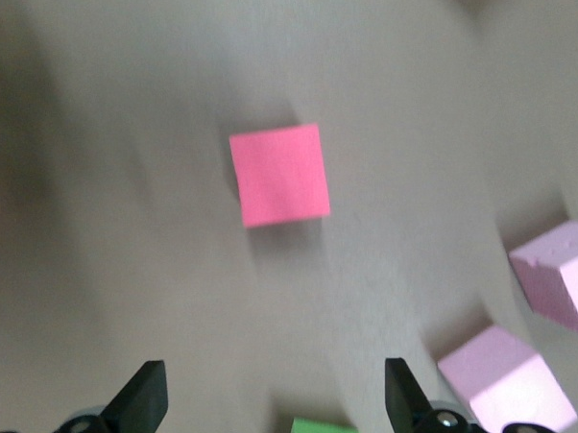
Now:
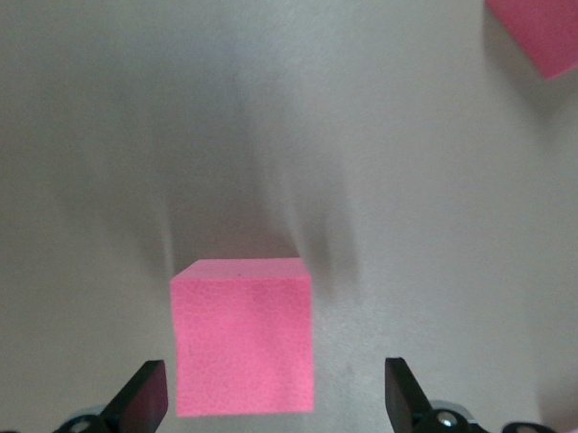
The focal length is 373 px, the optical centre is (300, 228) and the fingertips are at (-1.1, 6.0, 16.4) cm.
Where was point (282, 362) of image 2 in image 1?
[305, 182]
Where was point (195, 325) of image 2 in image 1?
[249, 167]
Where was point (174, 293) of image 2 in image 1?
[233, 146]
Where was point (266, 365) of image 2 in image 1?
[295, 187]
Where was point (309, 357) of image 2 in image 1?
[322, 177]
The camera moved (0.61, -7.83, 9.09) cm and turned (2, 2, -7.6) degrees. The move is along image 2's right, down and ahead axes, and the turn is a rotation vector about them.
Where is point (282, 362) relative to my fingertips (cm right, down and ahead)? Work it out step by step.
In image 1: (305, 182)
Lens distortion: small
Without the rotation = (305, 182) rotated by (-2, -2, 7.6) degrees = (297, 195)
Disparity in y = 195 - 362 = -167 px
Pixels from centre = 195 - 228 = -33 px
Depth = (focal length × move down - pixels from centre × move ahead) / disparity = (373 × (-7.83) - (-33) × 9.09) / (-167) = (-2920.59 - (-299.97)) / (-167) = -2620.62 / (-167) = 15.7 cm
Right of the camera = (x - centre x) × depth / focal length = (282 - 300) × 15.7 / 373 = -0.8 cm
Down from the camera = (y - centre y) × depth / focal length = (362 - 228) × 15.7 / 373 = 5.6 cm
Offset = (right, down, depth) - fingertips = (-0.8, 5.6, 15.7) - (-1.1, 6.0, 16.4) = (0.3, -0.4, -0.7) cm
Between the fingers? yes
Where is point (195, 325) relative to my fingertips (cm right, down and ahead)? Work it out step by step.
In image 1: (249, 167)
Lens distortion: small
Without the rotation = (249, 167) rotated by (-2, -2, 7.6) degrees = (244, 173)
Disparity in y = 173 - 325 = -152 px
Pixels from centre = 173 - 228 = -55 px
Depth = (focal length × move down - pixels from centre × move ahead) / disparity = (373 × (-7.83) - (-55) × 9.09) / (-152) = (-2920.59 - (-499.95)) / (-152) = -2420.64 / (-152) = 15.9 cm
Right of the camera = (x - centre x) × depth / focal length = (195 - 300) × 15.9 / 373 = -4.5 cm
Down from the camera = (y - centre y) × depth / focal length = (325 - 228) × 15.9 / 373 = 4.1 cm
Offset = (right, down, depth) - fingertips = (-4.5, 4.1, 15.9) - (-1.1, 6.0, 16.4) = (-3.4, -1.9, -0.5) cm
Between the fingers? no
